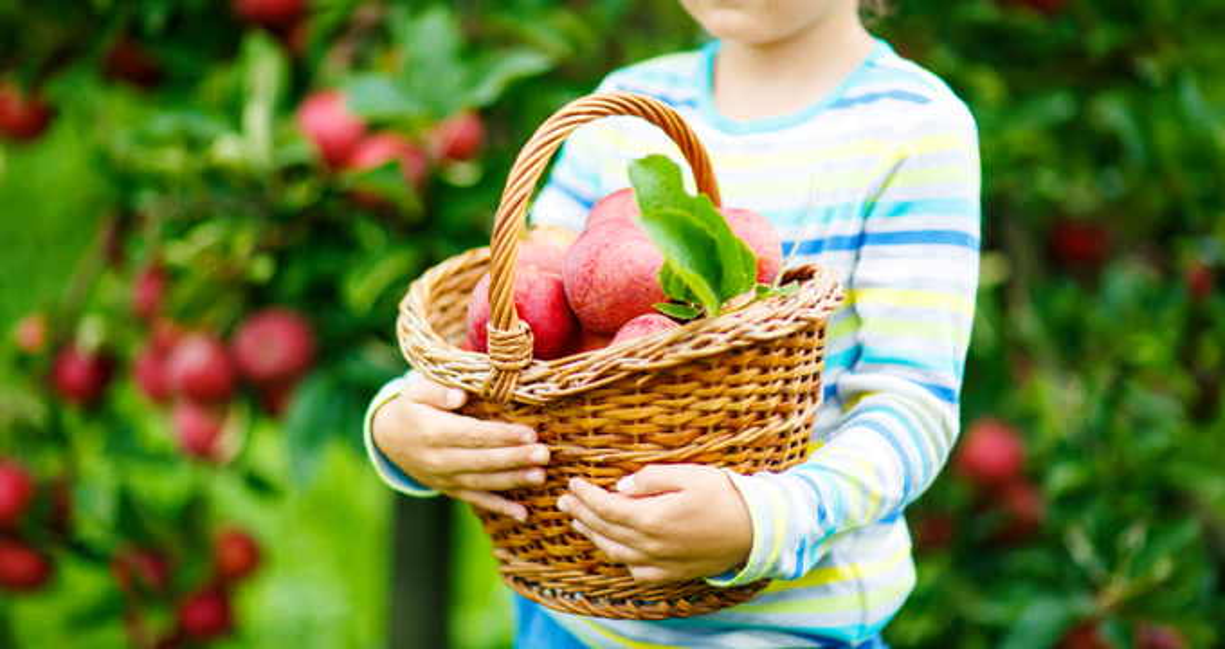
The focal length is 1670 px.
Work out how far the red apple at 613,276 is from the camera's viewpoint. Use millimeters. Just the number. 1043
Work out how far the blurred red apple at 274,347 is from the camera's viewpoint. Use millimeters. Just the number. 1550
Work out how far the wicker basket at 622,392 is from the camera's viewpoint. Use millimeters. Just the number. 996
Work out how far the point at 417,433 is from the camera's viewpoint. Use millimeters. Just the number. 1097
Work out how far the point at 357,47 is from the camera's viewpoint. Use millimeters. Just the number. 1676
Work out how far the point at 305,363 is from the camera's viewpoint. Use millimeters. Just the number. 1558
